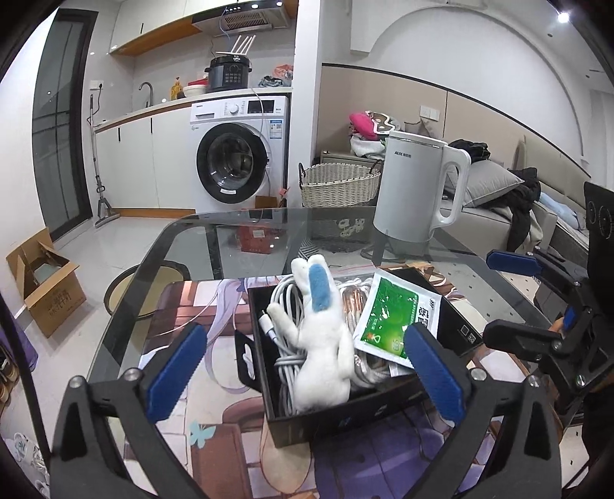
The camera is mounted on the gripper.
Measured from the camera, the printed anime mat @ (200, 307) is 27 cm away.
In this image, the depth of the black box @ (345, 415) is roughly 12 cm.
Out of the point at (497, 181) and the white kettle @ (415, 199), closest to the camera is the white kettle @ (415, 199).
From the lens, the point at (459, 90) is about 126 cm away.
